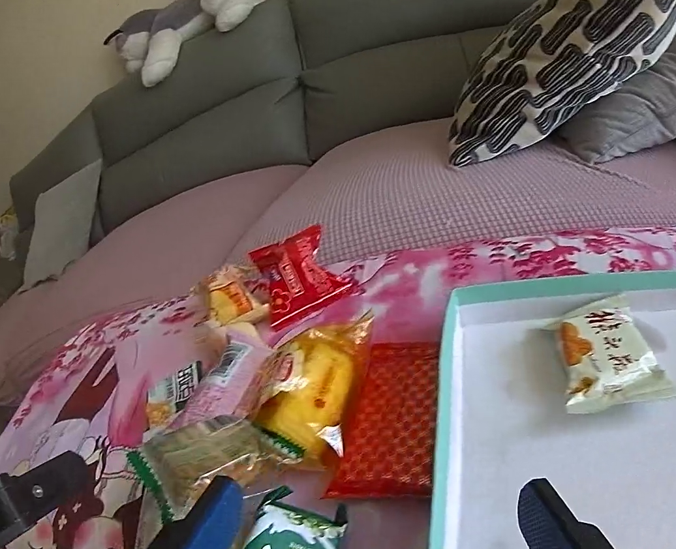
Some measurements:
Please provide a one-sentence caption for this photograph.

Assorted packaged snacks lie on a pink patterned cloth beside a tray, with a sofa in the background.

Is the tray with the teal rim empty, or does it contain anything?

The visible part of the tray contains one small packaged item.

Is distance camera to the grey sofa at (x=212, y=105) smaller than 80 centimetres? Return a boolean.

False

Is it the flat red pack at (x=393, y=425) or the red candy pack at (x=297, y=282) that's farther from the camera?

The red candy pack

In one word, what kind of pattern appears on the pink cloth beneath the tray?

Floral

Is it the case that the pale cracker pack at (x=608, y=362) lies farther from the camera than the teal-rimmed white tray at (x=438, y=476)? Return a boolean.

True

